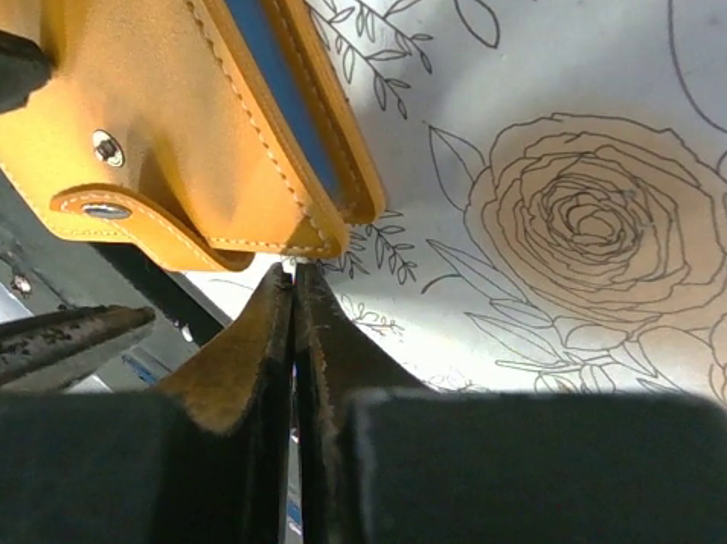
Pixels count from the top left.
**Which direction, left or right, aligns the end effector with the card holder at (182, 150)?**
Left.

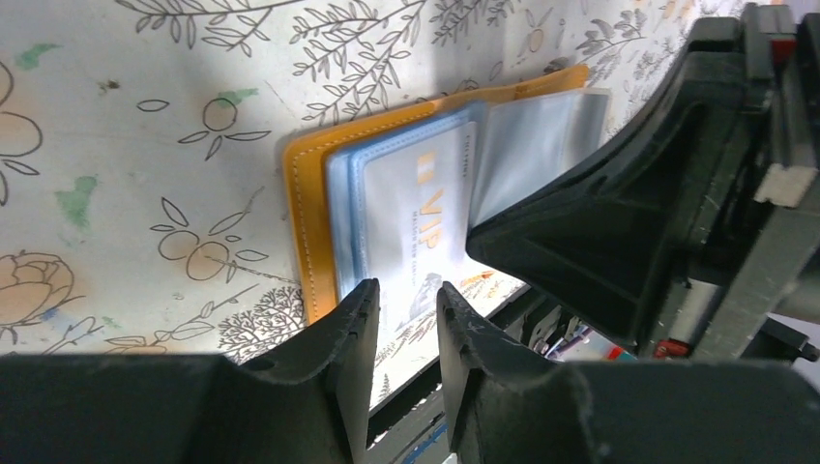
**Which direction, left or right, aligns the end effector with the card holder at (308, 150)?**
Left.

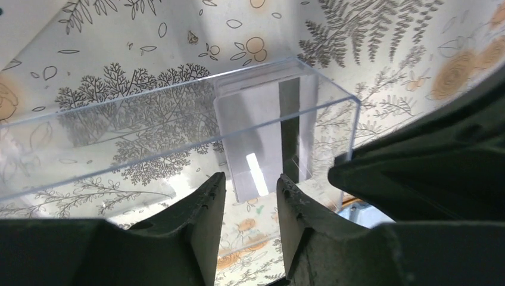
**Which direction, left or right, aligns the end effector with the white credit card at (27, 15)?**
Left.

